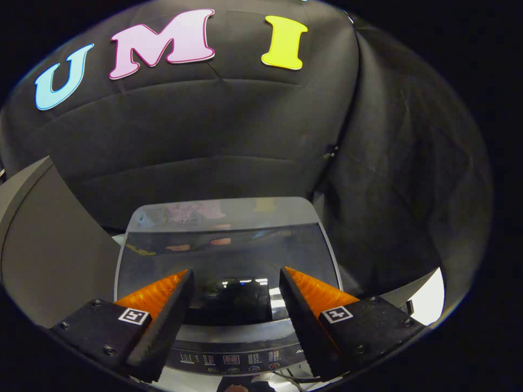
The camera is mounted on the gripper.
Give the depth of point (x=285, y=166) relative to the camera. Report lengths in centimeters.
83.6 centimeters
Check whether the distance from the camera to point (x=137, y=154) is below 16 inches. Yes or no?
no
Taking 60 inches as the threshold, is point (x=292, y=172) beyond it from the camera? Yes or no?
no
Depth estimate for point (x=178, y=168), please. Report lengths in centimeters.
67.2 centimeters
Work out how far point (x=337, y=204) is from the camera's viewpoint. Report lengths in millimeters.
904 millimeters
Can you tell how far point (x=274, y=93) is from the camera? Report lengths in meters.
0.543 meters
